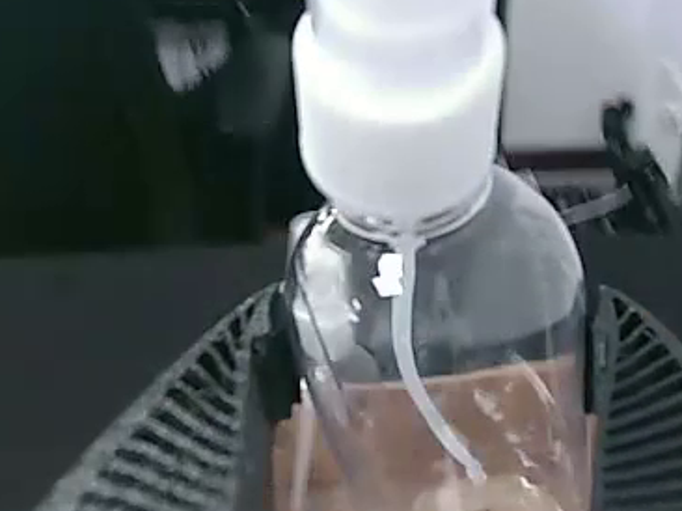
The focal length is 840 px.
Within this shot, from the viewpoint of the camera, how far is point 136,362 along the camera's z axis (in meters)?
0.41

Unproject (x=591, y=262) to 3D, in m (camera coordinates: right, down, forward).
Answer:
(0.129, 0.004, 0.429)

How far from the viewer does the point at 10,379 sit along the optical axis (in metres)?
0.41

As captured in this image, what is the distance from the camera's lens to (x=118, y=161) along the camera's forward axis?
2.633 feet

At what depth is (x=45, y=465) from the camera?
36.9 centimetres

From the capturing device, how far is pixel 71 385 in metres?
0.40

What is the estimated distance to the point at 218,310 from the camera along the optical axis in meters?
0.43

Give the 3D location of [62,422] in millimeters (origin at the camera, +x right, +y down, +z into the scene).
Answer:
(-117, 70, 386)

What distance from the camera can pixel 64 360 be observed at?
414mm

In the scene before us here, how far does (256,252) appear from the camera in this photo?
1.514ft

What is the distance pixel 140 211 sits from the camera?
83.8cm

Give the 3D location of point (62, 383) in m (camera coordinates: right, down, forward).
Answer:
(-0.123, 0.056, 0.403)
